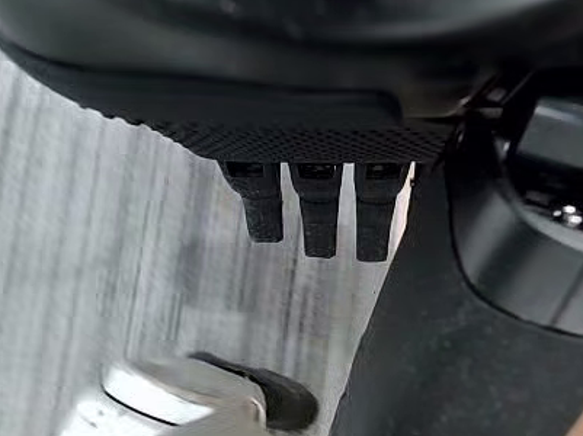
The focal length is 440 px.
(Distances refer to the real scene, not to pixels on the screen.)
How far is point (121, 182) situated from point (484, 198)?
58.0 centimetres

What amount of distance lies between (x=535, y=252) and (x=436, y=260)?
14mm

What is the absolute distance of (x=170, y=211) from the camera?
1.933 ft

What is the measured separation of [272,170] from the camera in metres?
0.135

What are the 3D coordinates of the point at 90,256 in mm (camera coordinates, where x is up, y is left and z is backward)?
(-48, 239, -569)

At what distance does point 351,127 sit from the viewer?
6.9 cm

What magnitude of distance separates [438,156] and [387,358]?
0.117ft

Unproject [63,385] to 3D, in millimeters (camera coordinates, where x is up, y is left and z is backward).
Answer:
(-198, 264, -547)

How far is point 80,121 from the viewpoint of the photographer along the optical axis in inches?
23.02

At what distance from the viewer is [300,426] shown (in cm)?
56.9

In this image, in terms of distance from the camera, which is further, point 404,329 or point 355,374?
point 355,374

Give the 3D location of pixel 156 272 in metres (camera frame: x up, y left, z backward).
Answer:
(-0.070, 0.167, -0.578)

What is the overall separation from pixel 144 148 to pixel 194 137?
538 millimetres

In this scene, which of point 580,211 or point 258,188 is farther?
point 258,188

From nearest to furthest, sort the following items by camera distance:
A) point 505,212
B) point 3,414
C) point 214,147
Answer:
point 505,212 → point 214,147 → point 3,414

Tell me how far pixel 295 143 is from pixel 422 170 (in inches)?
0.90

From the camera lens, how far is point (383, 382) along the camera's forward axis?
0.075 metres

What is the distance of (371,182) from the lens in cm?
13.3

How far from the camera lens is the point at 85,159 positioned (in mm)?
580

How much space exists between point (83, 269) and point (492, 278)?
58.3 cm

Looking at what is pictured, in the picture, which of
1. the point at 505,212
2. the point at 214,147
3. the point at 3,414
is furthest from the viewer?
the point at 3,414

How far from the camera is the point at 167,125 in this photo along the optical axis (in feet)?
0.266

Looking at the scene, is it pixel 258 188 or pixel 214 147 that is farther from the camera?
pixel 258 188
